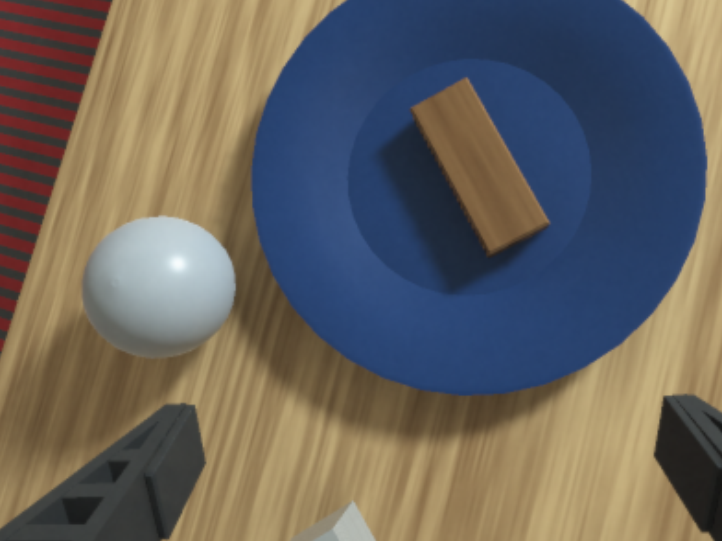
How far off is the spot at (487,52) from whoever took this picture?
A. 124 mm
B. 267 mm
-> B. 267 mm
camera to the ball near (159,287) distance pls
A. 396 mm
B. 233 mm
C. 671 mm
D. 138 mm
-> B. 233 mm
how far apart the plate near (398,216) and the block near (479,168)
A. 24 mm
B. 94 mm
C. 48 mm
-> C. 48 mm
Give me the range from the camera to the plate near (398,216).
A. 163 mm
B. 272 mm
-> B. 272 mm
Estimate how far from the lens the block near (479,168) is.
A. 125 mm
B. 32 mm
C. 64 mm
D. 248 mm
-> D. 248 mm
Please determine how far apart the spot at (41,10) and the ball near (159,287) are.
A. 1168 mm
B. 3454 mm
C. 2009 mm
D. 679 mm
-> A. 1168 mm
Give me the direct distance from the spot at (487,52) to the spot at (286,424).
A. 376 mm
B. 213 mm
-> B. 213 mm
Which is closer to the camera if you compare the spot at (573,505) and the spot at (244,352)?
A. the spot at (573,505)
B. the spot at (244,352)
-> A. the spot at (573,505)
